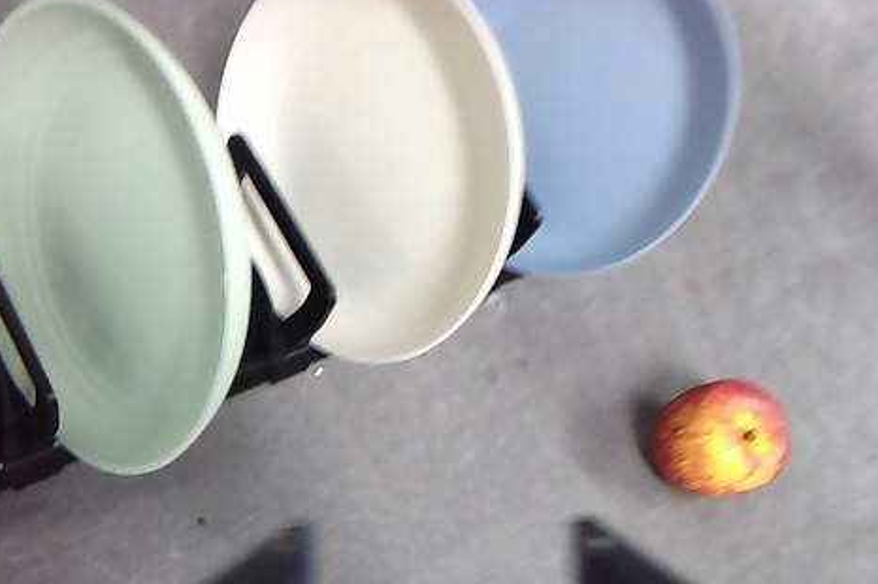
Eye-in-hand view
To center the blue plate at (x=615, y=34) on the tool axis, the gripper moves 4.0 inches to the right and 3.2 inches up.
The side offset from the fingertips to the apple works out to 6.4 inches to the right.
Measured along the approach axis, the fingertips are short of the apple by 13.5 inches.
To be level with the blue plate at (x=615, y=34), the gripper must still advance 16.8 inches.
The pale green plate at (x=100, y=194) lies ahead of the gripper tips, along the gripper axis, by 11.0 inches.
